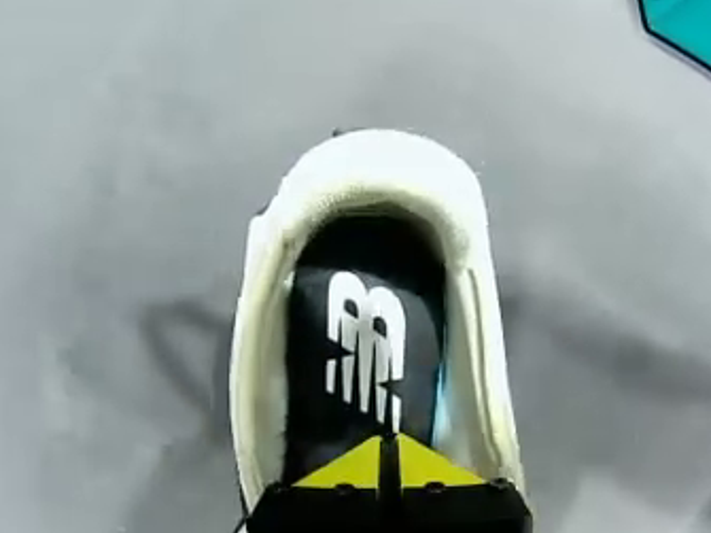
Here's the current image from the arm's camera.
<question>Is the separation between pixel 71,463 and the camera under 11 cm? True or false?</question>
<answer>false</answer>
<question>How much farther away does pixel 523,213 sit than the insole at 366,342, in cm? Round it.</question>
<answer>7</answer>
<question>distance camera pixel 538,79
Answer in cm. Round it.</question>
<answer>23</answer>
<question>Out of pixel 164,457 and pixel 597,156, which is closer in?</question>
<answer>pixel 164,457</answer>
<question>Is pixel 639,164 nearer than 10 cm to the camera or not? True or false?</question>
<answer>false</answer>
